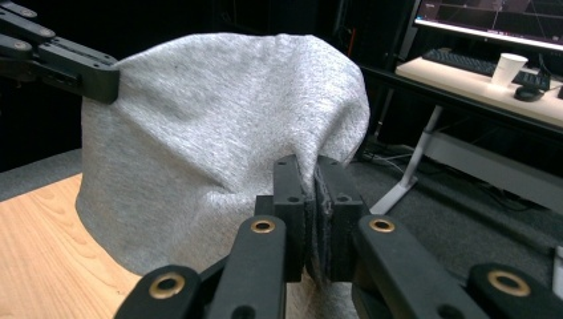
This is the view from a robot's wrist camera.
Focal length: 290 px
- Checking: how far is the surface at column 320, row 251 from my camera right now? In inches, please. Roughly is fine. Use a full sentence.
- The surface at column 320, row 251 lies at roughly 4 inches from the camera.
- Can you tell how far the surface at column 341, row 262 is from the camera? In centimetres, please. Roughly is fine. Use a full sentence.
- The range from the camera to the surface at column 341, row 262 is 8 centimetres.
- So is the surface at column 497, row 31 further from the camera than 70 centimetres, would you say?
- yes
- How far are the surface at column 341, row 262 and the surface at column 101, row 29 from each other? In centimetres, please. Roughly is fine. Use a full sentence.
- The straight-line distance between the surface at column 341, row 262 and the surface at column 101, row 29 is 135 centimetres.
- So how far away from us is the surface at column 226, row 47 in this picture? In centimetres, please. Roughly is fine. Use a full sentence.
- The surface at column 226, row 47 appears at a camera distance of 18 centimetres.
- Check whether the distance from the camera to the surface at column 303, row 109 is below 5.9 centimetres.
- no
